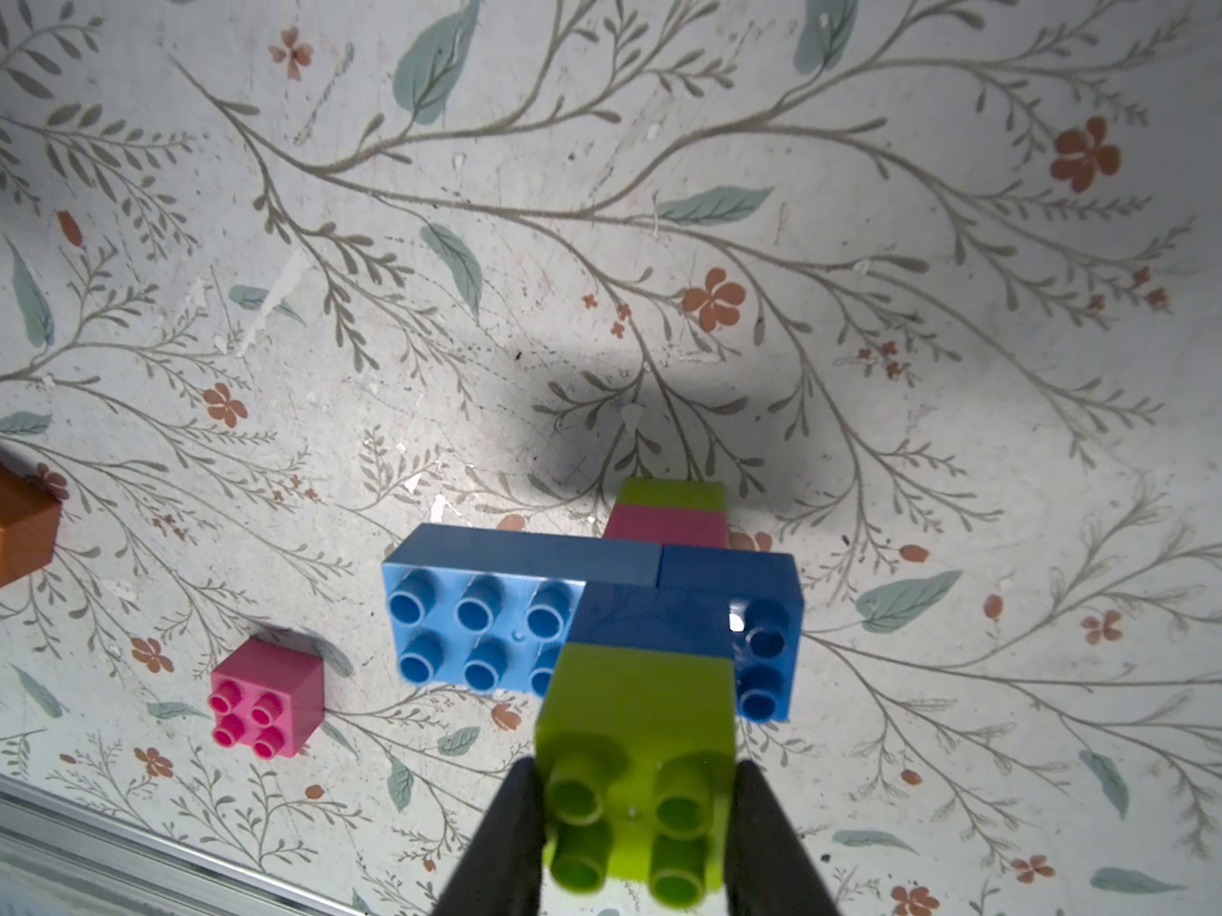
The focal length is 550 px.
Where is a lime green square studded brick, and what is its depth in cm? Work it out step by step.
Pixel: (636, 728)
Endpoints: (538, 767), (731, 785)
Apparent size = sqrt((731 - 538)^2 + (785 - 767)^2) = 194 px
Actual size: about 3.0 cm
Distance from the camera = focal length * actual size / apparent size = 550 * 3.0 / 194 = 8.5 cm
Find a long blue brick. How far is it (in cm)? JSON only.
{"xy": [483, 592], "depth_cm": 12.3}
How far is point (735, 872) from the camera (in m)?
0.080
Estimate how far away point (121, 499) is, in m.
0.202
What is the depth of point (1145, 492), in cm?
15.5
